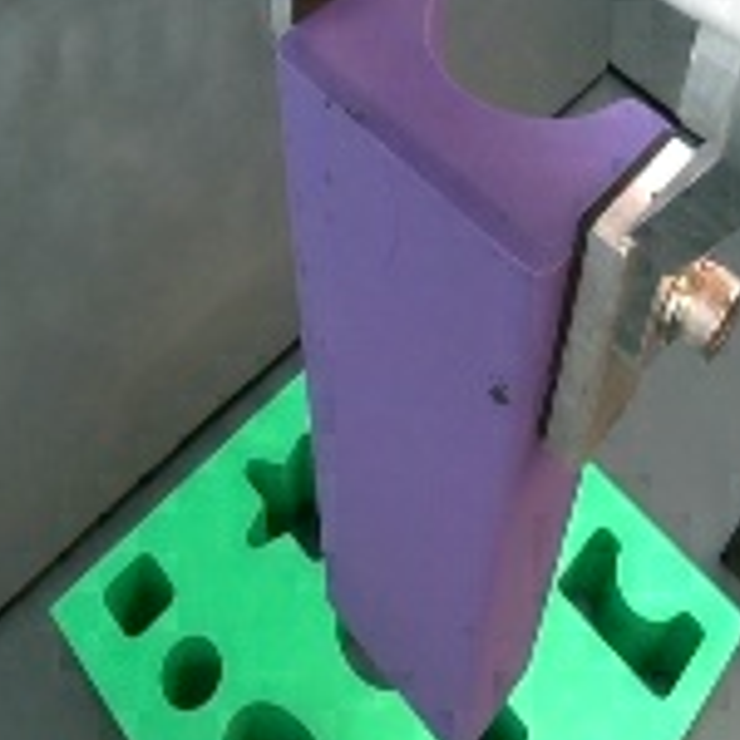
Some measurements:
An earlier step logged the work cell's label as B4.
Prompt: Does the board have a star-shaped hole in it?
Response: Yes, a star-shaped hole is partly visible in the board.

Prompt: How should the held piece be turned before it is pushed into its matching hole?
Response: Line its curved notch up with the hole's.

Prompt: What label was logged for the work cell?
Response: The work cell's label was logged as B4.

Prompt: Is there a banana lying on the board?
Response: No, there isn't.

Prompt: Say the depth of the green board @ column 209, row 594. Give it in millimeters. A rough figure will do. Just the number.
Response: 347

